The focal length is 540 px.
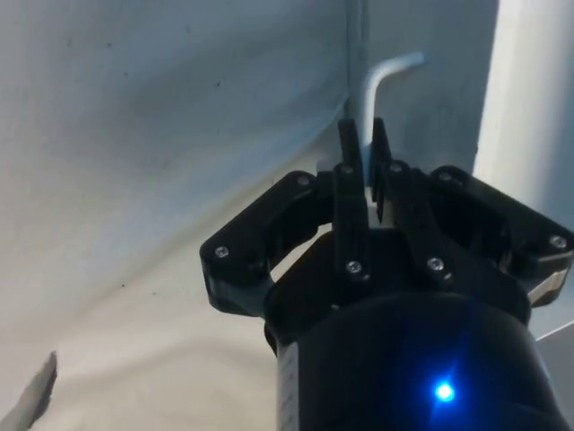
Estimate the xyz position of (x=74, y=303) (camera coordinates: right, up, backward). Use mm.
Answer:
(-201, -73, -516)

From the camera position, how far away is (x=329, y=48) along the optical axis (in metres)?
0.532

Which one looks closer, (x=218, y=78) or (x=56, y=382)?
(x=218, y=78)

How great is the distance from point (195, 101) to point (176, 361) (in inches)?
11.56

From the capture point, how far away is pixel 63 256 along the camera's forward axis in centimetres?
49.1

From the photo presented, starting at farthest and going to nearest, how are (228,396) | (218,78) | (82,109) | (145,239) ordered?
(228,396)
(145,239)
(218,78)
(82,109)

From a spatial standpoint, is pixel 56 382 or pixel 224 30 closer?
pixel 224 30

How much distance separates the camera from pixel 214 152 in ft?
1.704

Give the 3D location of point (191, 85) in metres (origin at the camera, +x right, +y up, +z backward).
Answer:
(-0.085, 0.122, -0.479)

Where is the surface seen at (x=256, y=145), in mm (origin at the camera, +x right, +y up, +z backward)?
(-32, 79, -539)

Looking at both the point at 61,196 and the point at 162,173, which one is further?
the point at 162,173

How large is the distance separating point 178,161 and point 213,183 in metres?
0.043

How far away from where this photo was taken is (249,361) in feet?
2.207

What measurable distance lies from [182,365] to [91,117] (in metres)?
0.303

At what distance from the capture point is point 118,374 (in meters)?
0.579

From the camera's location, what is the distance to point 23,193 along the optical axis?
1.478ft

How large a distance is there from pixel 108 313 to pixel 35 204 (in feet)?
0.448

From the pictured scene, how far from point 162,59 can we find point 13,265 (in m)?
0.217

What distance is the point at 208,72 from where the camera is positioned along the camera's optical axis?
48.1cm

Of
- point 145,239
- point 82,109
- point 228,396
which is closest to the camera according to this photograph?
point 82,109

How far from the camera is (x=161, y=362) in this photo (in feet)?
1.978

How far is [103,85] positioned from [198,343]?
0.305m

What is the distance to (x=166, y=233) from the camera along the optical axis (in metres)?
0.532
